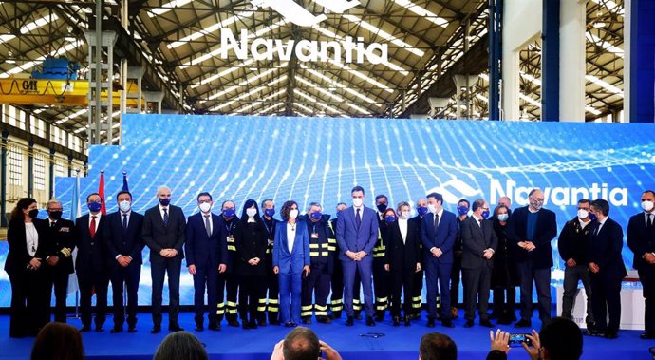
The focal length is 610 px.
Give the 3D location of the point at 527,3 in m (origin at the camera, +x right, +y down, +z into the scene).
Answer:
(4.23, -3.74, 12.90)

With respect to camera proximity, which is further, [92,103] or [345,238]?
[92,103]

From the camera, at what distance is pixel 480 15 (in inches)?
673

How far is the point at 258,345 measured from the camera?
232 inches

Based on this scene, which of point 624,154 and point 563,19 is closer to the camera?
point 624,154

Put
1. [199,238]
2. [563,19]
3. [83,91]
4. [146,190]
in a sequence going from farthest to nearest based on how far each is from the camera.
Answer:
[83,91]
[563,19]
[146,190]
[199,238]

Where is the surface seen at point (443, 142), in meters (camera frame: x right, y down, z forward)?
(1.60, -0.51, 8.40)

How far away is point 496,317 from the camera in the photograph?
24.3 ft

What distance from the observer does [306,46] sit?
1181 cm

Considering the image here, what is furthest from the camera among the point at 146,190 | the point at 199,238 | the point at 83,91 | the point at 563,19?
the point at 83,91

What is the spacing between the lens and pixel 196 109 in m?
30.1

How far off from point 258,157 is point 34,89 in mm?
9932

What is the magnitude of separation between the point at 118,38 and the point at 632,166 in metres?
10.9

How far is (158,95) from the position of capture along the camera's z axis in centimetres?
2009

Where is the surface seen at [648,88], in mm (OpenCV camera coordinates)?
(5026, -1425, 9523)

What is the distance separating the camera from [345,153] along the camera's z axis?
8281mm

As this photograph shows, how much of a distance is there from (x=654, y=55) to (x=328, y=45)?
5.77m

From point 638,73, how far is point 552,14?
2.96 metres

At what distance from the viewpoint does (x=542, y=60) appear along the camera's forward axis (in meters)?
12.3

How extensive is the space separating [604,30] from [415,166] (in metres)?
11.5

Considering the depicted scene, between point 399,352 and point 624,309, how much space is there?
2.83 m

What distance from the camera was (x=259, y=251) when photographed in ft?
22.2

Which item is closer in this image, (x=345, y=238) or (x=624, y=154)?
(x=345, y=238)
